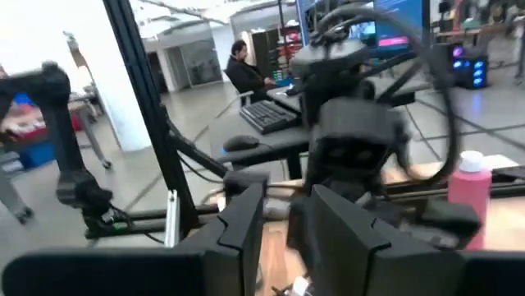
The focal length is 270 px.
* **the round white cap at <471, 164> left/right from fingers (m; count right as positive):** 0.287
* **the round white cap at <471, 164> depth along approach from the gripper tips (m):** 0.250
